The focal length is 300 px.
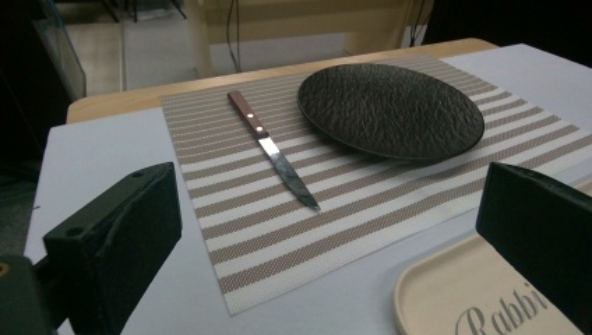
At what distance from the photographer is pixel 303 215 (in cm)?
24.7

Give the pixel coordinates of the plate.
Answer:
(391, 108)

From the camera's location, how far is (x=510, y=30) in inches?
44.61

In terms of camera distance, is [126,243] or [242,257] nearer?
[126,243]

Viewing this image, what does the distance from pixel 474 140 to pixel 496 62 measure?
0.326m

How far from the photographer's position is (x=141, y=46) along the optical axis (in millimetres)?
2152

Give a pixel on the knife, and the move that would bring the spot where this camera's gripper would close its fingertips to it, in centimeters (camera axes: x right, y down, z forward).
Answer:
[272, 148], offset (-3.3, -2.1, 19.2)

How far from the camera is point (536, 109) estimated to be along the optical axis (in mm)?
405

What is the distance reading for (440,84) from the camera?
39.2 centimetres

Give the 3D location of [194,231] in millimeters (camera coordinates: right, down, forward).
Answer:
(-77, 48, 231)

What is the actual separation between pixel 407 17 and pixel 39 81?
5.904 ft

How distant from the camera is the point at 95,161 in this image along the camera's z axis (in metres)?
0.283

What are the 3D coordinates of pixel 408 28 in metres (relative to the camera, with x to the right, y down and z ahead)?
(0.731, -0.907, 1.964)

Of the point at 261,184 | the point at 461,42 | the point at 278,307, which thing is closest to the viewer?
the point at 278,307

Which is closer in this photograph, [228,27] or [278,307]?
[278,307]

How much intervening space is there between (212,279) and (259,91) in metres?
0.265

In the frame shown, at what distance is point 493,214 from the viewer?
88 millimetres

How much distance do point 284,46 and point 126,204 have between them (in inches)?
100.39

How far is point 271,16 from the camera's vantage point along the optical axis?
1.480 metres
